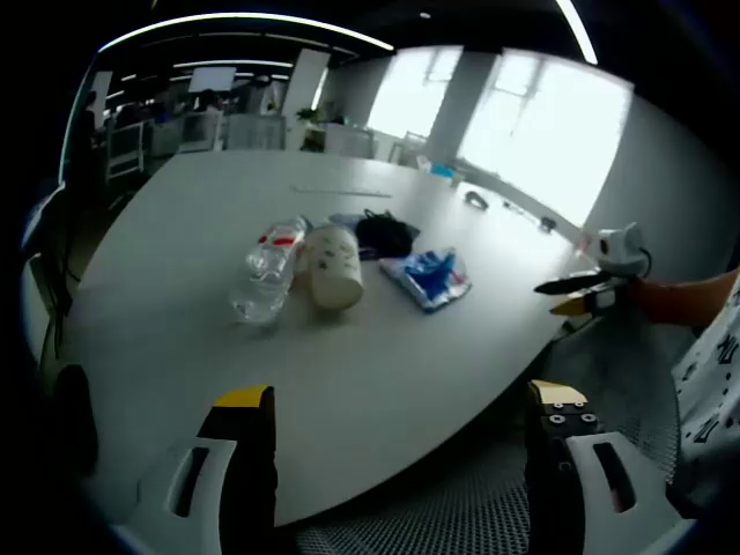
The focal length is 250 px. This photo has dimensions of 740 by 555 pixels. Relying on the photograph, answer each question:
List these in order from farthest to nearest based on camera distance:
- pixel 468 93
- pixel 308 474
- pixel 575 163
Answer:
pixel 468 93 → pixel 575 163 → pixel 308 474

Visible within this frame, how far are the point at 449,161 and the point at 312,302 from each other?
10.362 feet

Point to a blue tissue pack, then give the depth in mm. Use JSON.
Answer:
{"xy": [428, 278], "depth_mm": 349}

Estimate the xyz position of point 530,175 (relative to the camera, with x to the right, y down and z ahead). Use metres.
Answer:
(1.455, -1.156, 2.124)

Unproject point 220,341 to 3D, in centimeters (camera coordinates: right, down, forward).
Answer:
(-16.2, 5.4, 18.5)

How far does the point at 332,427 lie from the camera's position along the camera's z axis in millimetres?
165

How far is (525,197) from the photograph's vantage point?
220.2 cm

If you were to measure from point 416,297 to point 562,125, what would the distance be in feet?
8.982

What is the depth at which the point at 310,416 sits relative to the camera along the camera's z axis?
0.166 metres

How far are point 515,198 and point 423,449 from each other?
8.886 feet

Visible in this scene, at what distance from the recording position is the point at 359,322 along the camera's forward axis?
26.8 centimetres

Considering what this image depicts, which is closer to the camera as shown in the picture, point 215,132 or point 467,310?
point 467,310

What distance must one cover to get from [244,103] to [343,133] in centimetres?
146.8

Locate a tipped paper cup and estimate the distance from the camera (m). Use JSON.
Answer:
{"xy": [333, 266], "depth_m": 0.242}

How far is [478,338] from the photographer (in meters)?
0.307

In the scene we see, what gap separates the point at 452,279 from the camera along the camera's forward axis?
39.9 cm

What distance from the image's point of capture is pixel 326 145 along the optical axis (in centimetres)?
146.7

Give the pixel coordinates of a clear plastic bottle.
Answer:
(268, 268)

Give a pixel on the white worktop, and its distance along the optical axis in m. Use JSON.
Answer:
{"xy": [382, 382], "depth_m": 0.215}

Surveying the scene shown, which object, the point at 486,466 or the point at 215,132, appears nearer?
the point at 486,466

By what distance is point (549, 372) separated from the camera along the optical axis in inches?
10.84
